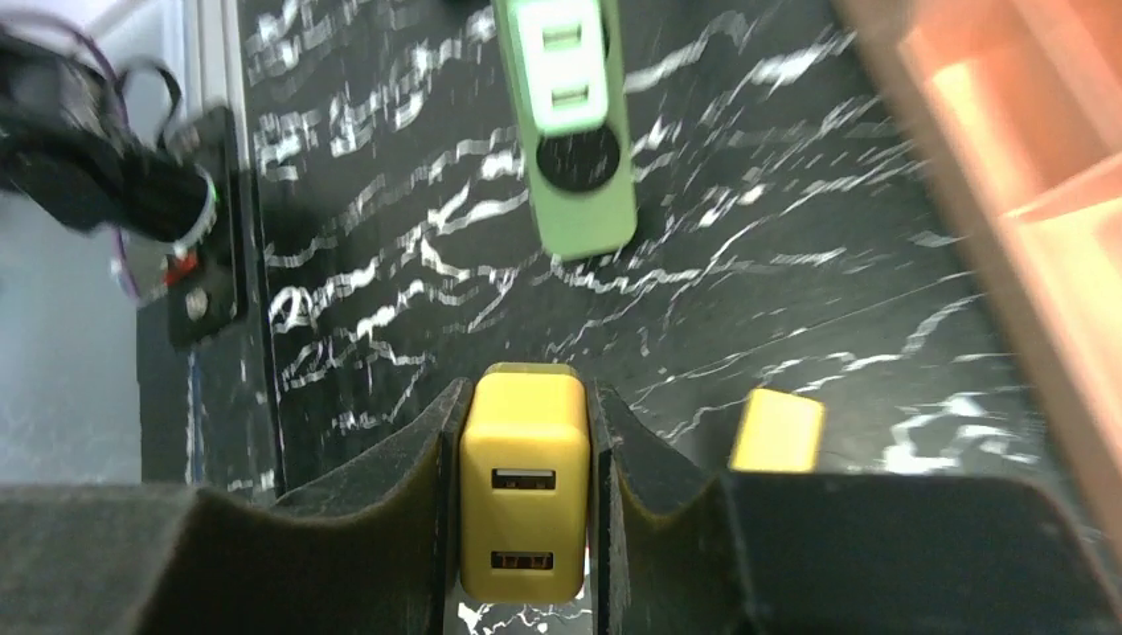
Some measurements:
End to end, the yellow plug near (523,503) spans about 5 centimeters.
